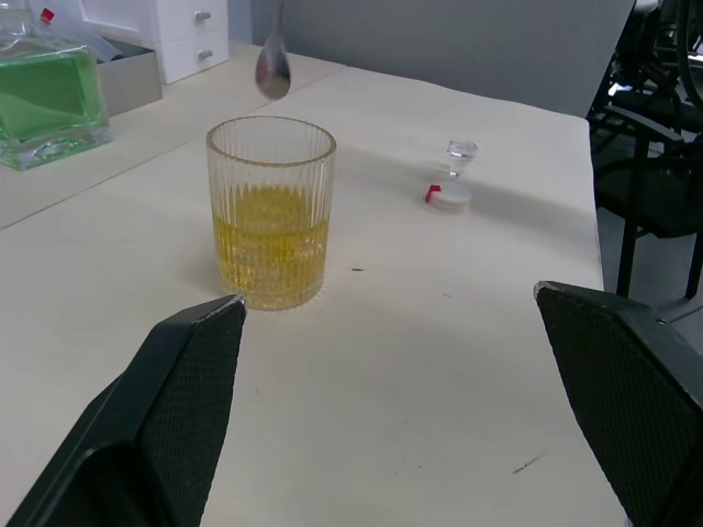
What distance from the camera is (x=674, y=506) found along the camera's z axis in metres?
0.061

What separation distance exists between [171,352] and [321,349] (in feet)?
0.577

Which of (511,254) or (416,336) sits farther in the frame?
(511,254)

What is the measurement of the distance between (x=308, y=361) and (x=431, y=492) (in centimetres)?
8.7

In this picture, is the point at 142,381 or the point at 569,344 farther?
the point at 569,344

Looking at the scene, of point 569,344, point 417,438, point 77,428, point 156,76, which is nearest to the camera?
point 77,428

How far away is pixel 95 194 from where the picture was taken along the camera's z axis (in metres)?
0.345

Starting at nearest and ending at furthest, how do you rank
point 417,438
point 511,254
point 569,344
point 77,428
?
point 77,428 < point 569,344 < point 417,438 < point 511,254

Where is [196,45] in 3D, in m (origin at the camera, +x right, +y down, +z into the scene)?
(-0.206, -0.292, 0.583)

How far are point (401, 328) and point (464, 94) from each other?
542 millimetres

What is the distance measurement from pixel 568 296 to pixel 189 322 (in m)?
0.073

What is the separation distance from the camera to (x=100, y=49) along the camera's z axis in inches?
18.31

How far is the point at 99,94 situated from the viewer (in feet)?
1.295

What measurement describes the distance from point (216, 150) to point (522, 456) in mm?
207

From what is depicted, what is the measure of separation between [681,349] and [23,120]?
44.0cm

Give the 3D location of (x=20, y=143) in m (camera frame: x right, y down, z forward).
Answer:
(-0.267, -0.097, 0.352)

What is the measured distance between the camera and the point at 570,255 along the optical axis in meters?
0.346

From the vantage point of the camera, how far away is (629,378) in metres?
0.069

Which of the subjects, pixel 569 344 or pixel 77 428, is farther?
pixel 569 344

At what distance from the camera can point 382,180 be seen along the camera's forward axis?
1.341 feet

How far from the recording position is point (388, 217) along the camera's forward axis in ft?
1.173

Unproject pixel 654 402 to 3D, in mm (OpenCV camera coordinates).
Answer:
(45, 20, 64)

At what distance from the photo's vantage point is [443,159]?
0.462 meters
